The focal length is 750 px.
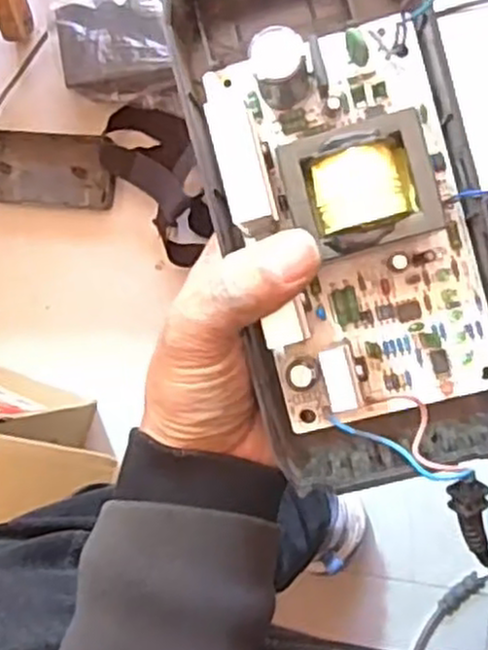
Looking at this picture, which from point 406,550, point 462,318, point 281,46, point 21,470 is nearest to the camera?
point 281,46

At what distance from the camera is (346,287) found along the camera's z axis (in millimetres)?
314

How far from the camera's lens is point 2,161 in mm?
872

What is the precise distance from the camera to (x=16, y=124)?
34.11 inches

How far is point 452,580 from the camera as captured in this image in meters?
0.788

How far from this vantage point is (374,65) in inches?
12.26

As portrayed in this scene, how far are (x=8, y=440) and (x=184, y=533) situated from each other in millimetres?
326

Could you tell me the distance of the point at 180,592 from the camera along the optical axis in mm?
303

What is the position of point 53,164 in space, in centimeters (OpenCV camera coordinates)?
(-21.8, -18.3, 86.0)

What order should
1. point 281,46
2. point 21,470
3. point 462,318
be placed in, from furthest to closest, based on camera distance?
point 21,470 → point 462,318 → point 281,46

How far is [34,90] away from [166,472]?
2.180 ft

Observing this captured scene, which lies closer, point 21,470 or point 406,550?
point 21,470

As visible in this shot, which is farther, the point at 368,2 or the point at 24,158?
the point at 24,158

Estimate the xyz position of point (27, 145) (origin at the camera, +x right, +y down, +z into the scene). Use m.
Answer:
(-0.250, -0.207, 0.866)

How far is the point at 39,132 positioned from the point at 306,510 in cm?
51.9

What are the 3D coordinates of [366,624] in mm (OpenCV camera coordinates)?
(128, 313, 793)

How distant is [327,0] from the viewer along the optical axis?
32.6cm

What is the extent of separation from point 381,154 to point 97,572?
0.664 feet

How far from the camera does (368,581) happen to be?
0.805 m

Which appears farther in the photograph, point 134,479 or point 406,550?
point 406,550

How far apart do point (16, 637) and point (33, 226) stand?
608 mm

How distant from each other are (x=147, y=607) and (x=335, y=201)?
6.91 inches

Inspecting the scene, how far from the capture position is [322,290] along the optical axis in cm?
31.7
